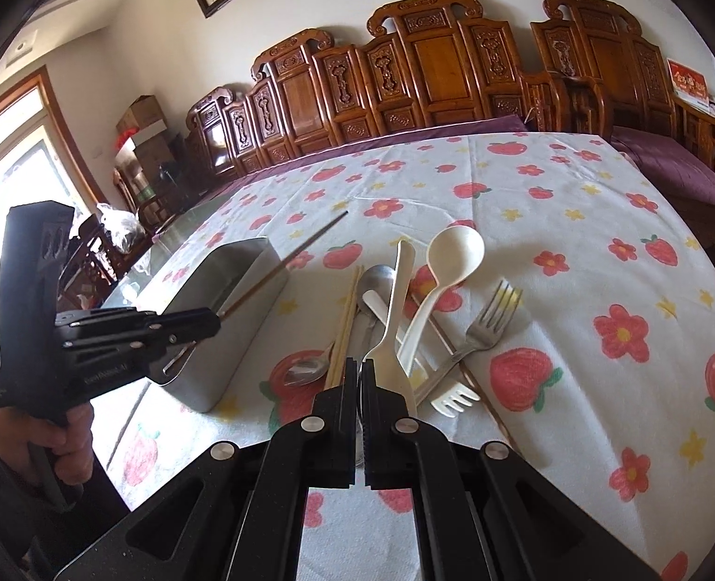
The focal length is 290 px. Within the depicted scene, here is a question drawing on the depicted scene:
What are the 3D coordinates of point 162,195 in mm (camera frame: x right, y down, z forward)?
(-1295, -642, 1518)

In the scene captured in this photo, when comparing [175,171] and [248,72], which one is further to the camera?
[175,171]

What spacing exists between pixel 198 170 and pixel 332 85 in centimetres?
120.1

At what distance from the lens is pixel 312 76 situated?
111.6 centimetres

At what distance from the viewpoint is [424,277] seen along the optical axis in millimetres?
267

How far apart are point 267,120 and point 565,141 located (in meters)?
1.459

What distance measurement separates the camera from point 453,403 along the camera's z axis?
0.558 ft

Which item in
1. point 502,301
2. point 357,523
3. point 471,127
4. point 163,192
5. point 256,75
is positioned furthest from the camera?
point 163,192

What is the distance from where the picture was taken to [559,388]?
147 mm

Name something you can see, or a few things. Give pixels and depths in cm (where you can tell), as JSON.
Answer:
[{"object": "long white plastic utensil", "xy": [398, 286]}, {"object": "tray", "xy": [248, 337], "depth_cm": 28.0}, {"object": "strawberry tablecloth", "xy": [594, 262], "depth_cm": 20.2}]

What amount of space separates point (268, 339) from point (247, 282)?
63 millimetres

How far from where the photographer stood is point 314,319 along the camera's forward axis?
0.276 m

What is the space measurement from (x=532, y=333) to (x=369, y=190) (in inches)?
13.91

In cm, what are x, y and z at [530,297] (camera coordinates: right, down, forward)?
(14.3, 0.5, 20.7)

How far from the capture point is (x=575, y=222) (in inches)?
9.71

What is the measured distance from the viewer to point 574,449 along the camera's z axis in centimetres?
11.5

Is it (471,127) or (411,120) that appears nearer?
(471,127)

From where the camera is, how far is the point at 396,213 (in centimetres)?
37.1
